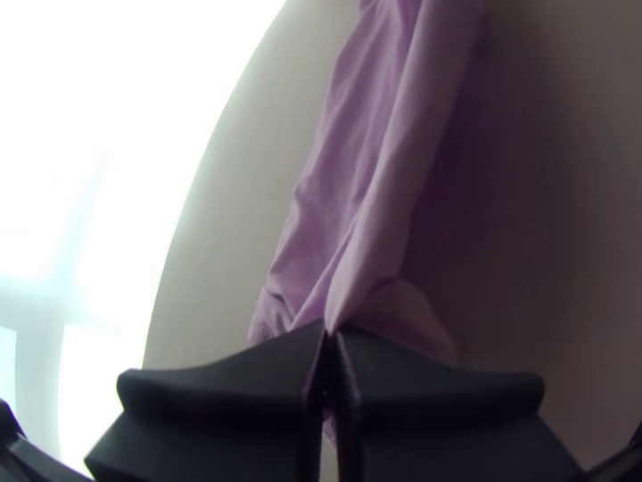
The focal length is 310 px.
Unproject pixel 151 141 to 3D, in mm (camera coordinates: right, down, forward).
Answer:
(-370, -217, 572)

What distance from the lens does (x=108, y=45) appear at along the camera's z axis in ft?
1.50

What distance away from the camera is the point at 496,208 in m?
0.18

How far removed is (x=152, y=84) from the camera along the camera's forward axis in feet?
1.82

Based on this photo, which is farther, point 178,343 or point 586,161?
point 178,343

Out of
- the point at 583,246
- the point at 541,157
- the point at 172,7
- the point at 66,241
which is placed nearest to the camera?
the point at 583,246

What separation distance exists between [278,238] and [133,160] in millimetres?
469

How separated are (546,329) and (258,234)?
0.902 feet

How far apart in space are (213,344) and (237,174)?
0.22 meters

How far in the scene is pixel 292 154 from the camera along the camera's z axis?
33.1cm

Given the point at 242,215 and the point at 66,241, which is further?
the point at 66,241

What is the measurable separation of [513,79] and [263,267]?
0.29m

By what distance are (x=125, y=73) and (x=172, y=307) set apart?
0.53 meters

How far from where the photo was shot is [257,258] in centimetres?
30.9

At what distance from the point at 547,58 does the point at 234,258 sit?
37.8cm

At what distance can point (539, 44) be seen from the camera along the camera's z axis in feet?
0.60

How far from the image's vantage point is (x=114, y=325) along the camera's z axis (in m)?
0.51

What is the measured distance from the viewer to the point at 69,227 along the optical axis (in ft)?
1.49

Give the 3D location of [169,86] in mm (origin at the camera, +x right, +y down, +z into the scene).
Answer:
(-351, -359, 586)

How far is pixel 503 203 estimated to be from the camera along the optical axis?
0.18 m

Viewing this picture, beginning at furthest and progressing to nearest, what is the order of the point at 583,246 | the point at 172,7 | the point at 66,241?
the point at 172,7 > the point at 66,241 > the point at 583,246

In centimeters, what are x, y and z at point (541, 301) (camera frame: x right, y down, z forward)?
(12.8, 3.4, 14.2)

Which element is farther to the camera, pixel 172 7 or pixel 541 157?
pixel 172 7
